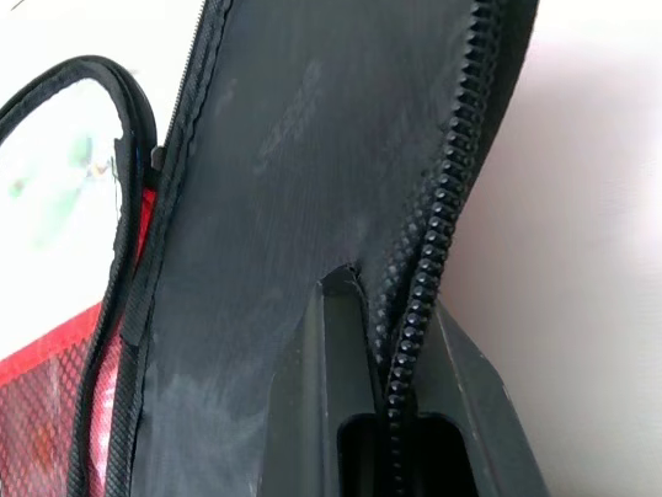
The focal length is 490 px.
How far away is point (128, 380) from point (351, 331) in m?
0.103

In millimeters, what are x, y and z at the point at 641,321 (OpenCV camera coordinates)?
(68, 16, 107)

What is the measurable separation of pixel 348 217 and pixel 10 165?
0.211 metres

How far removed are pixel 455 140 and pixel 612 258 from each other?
73mm

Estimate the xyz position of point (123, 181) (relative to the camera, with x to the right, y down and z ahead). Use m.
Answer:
(-0.075, -0.024, 0.172)

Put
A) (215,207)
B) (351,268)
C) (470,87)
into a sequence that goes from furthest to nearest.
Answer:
(215,207) > (351,268) > (470,87)

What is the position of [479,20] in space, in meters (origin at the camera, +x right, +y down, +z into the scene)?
(0.019, -0.030, 0.062)

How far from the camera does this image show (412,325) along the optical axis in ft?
0.214

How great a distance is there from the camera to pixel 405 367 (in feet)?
0.212

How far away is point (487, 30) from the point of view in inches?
2.42

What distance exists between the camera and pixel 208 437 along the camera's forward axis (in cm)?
11.7

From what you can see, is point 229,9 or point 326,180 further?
point 229,9

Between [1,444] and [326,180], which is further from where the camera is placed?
[1,444]

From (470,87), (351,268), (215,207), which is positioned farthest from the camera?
(215,207)

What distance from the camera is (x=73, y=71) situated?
0.208 meters

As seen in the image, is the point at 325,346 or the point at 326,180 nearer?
the point at 325,346

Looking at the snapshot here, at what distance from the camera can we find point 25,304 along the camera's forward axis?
0.192 meters

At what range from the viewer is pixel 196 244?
0.148 metres

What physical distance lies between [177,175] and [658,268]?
0.142 m

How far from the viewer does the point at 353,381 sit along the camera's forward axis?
6.3 centimetres

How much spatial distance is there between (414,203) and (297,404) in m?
0.032

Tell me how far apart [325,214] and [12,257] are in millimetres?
170

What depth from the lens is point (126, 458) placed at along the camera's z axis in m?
0.135
